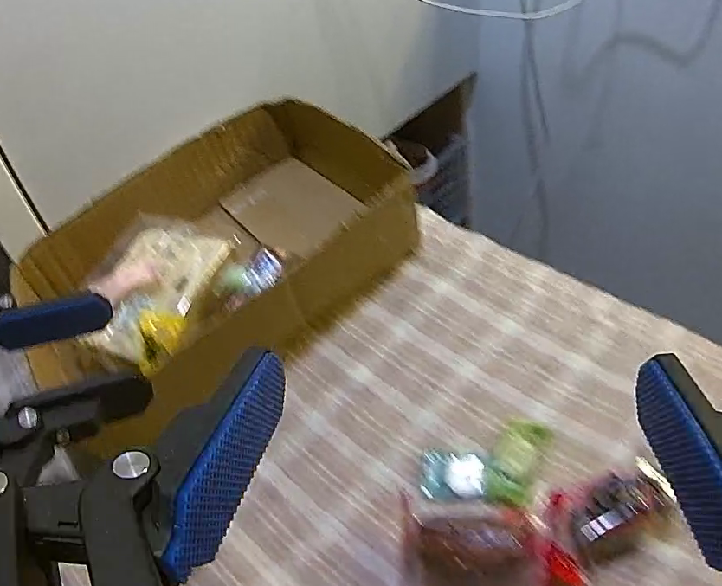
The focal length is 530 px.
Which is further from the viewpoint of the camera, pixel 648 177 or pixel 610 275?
pixel 610 275

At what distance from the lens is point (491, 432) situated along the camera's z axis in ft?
0.867

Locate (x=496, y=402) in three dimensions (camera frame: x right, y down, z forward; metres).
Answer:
(0.070, 0.059, 0.275)

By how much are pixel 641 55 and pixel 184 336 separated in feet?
1.952

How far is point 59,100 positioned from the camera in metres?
0.356

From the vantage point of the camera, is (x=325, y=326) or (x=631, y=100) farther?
(x=631, y=100)

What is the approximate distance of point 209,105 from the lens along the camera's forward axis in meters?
0.465

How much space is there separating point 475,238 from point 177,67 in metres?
0.296

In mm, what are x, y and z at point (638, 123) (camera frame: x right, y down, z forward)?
(363, -219, 609)

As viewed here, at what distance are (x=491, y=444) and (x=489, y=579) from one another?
0.079m

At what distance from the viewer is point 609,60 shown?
0.580m

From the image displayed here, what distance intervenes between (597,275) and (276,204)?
25.35 inches

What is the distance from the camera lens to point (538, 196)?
834 mm

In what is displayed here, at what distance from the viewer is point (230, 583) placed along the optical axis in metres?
0.233

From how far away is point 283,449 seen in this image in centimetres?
28.1

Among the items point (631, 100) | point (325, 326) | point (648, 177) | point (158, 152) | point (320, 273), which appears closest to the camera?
point (320, 273)

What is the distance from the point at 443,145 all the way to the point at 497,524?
72.8cm

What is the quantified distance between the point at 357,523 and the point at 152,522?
7.59 inches

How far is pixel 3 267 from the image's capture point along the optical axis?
385 millimetres

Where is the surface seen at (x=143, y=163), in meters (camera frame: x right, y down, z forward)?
(-0.200, -0.109, 0.444)

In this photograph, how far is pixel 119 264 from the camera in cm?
32.9

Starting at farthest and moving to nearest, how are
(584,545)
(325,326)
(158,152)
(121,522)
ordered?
(158,152) → (325,326) → (584,545) → (121,522)

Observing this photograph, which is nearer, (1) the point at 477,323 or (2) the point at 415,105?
(1) the point at 477,323
